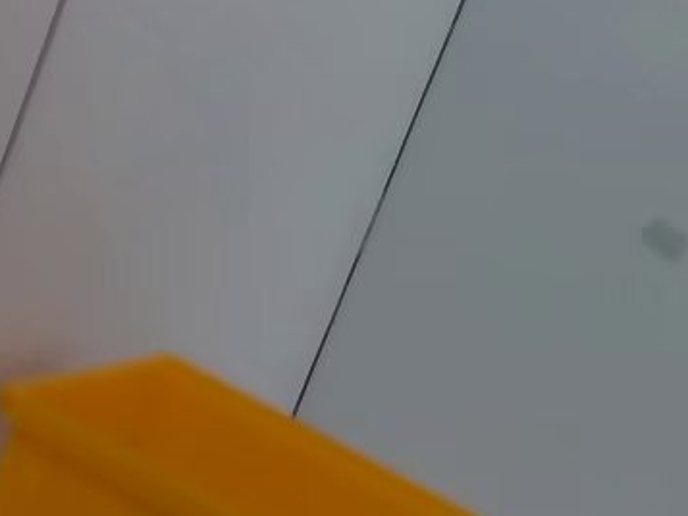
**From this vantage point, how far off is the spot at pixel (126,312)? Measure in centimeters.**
61.7 cm

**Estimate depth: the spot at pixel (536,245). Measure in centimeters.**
82.0 cm

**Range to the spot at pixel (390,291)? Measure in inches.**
33.9 in

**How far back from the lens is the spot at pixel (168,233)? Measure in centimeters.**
61.9 cm

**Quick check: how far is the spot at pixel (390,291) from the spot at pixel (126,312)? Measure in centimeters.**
28.6 cm

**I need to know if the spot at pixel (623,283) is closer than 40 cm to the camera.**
Nope

